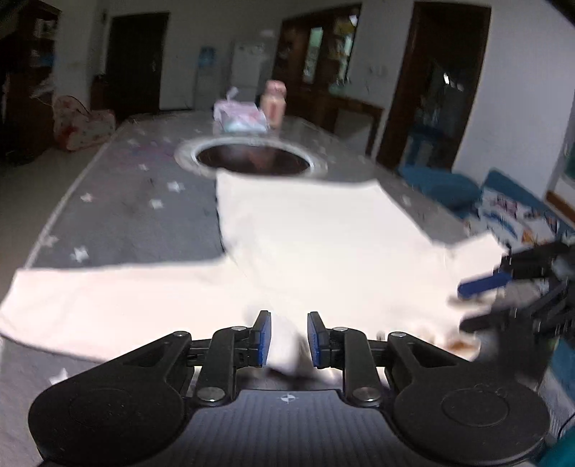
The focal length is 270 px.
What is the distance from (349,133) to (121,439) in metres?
3.20

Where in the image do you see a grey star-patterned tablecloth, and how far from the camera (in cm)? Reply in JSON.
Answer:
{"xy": [126, 216], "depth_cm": 28.5}

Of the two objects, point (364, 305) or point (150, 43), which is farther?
point (150, 43)

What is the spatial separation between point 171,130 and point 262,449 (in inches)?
30.91

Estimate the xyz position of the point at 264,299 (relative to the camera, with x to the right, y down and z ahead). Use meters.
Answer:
(-0.020, 0.037, 0.209)

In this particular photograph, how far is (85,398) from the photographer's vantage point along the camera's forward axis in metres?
0.05

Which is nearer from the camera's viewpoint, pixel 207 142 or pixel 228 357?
pixel 228 357

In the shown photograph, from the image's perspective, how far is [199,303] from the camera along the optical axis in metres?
0.20

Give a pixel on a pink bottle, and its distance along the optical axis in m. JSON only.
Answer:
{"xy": [273, 104], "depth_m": 0.750}

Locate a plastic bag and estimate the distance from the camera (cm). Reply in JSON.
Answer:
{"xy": [241, 117], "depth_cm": 64.3}

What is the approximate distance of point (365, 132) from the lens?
2.58 metres

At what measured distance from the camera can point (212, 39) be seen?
10.898 ft

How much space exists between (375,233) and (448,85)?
411.4 cm

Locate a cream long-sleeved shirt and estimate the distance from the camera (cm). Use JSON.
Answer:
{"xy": [323, 234], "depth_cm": 31.0}

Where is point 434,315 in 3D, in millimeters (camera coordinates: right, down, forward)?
(139, 60, 225)

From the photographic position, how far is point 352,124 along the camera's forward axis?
2733 mm

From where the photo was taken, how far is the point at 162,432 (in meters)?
0.04

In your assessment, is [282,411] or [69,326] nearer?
[282,411]

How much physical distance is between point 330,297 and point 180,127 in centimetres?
70.6

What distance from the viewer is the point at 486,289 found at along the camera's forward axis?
0.683 feet

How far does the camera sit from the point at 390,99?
2166mm

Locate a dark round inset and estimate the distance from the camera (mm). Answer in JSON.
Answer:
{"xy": [253, 158], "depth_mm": 523}
